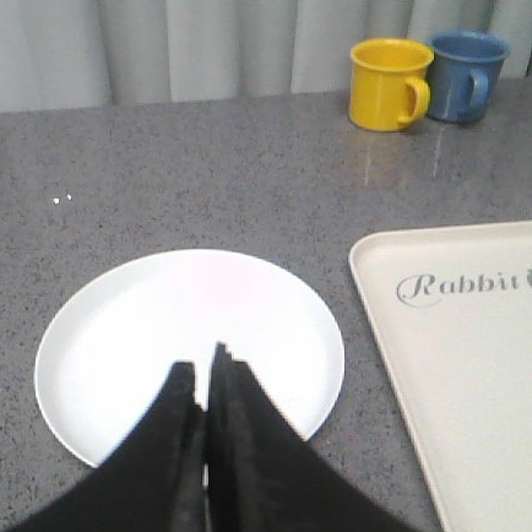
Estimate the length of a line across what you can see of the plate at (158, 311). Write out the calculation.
Real size ≈ 18.6 cm
Edge pixels: (35, 370), (340, 331)
Size in pixels = √((340 − 35)² + (370 − 331)²) = 307 px
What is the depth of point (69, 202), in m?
0.53
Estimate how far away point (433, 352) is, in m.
0.37
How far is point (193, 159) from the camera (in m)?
0.58
